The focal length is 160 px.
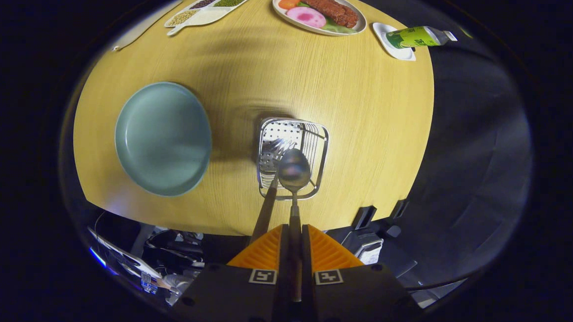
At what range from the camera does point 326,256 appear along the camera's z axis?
8.3cm

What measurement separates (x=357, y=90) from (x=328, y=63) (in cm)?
8.1

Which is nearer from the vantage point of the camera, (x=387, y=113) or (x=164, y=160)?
(x=164, y=160)

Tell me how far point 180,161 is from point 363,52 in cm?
41.5

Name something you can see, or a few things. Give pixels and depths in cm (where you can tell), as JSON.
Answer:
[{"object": "round wooden table", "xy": [354, 99], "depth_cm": 26.2}, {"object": "wire cutlery holder", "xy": [319, 143]}, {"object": "small white dish", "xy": [396, 52]}, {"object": "pale green plate", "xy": [163, 138], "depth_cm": 21.2}, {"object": "green bottle", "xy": [418, 36]}, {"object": "fork", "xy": [283, 148]}]

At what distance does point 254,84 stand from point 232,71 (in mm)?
45

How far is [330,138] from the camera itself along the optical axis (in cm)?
28.3

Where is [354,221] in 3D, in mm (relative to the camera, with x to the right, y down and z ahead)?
(192, 200, 405)

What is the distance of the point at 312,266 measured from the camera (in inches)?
2.87

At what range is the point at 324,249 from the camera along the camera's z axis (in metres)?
0.092

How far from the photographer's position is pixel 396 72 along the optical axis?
253mm

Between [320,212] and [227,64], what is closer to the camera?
[227,64]

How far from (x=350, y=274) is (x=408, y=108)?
417 mm

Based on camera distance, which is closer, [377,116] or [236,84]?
[236,84]

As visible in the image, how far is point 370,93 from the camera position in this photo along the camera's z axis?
0.264 meters

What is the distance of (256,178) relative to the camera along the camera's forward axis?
28.3 centimetres

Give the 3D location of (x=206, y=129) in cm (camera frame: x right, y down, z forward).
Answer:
(-12.4, -5.6, 22.3)

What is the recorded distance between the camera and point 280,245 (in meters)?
0.098
